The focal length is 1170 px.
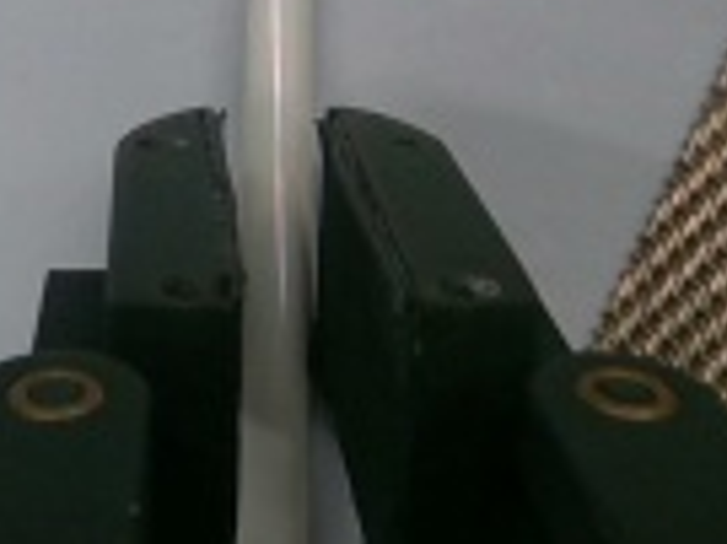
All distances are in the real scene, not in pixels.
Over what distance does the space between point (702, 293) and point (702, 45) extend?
0.077 ft

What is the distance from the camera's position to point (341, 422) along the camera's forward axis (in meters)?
0.09

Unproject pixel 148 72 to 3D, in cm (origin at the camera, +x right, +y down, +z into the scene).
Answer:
(-2.2, -2.1, 11.9)

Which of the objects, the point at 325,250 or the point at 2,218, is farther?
the point at 2,218

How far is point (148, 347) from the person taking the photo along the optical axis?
0.07 m

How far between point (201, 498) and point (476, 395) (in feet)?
0.06

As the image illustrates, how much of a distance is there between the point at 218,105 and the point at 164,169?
0.03 meters

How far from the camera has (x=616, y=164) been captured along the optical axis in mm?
115

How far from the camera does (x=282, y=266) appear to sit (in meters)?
0.10

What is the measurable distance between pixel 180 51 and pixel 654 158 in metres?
0.05

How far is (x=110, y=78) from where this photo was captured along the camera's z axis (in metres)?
0.12

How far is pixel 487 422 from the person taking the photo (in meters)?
0.08

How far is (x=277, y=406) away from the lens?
0.10 meters

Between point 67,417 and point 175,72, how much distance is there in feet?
0.20

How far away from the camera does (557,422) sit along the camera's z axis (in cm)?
6.9

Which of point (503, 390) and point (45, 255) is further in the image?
point (45, 255)

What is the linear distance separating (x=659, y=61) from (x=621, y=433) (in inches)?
2.24

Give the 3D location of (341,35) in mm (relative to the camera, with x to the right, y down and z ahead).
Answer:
(-2, -24, 118)

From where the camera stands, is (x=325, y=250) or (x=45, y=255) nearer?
(x=325, y=250)

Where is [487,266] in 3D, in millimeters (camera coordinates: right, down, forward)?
(8, -1, 77)

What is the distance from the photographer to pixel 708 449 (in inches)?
2.67
